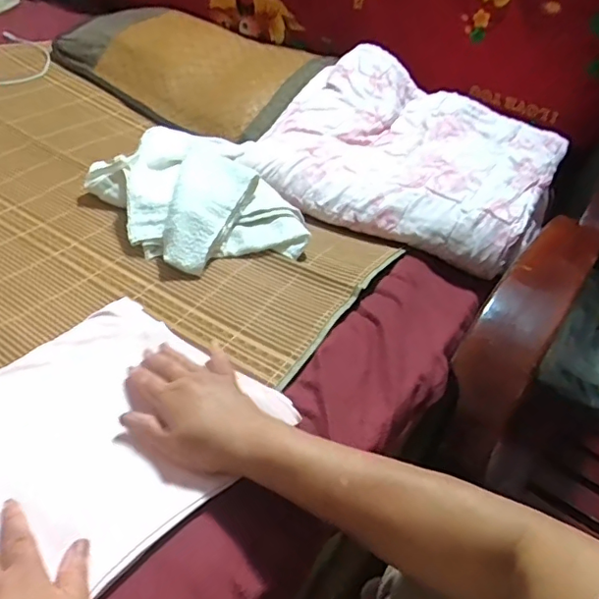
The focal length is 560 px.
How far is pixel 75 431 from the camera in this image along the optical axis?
20.16 inches

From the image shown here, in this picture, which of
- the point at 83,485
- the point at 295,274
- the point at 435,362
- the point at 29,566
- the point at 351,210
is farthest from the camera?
the point at 351,210

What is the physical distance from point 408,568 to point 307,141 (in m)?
0.66

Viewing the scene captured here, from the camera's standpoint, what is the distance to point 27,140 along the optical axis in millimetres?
938

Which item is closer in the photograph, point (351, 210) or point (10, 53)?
point (351, 210)

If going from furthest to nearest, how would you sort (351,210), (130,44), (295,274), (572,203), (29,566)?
(130,44) → (572,203) → (351,210) → (295,274) → (29,566)

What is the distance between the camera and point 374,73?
97.1cm

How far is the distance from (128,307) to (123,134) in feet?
1.63

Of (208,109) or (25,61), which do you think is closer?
(208,109)

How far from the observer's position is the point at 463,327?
2.382 feet

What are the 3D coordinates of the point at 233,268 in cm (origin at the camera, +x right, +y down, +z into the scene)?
(-8.5, -4.0, 72.0)

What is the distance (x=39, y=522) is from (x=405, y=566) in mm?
282

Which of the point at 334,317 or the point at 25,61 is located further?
the point at 25,61

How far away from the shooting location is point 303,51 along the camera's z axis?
1.13m

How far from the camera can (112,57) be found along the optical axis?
1.13m

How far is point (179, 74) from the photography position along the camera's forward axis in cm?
107.1

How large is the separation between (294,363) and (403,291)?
0.631 ft

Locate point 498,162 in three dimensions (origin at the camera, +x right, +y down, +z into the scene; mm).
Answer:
(292, -201, 820)

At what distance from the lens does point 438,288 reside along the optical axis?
2.429ft

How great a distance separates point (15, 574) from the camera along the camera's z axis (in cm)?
37.9

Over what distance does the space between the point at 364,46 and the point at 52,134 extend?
58.6cm

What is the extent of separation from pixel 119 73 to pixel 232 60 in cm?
23.0

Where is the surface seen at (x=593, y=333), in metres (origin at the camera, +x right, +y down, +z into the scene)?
(0.452, 0.052, 0.860)
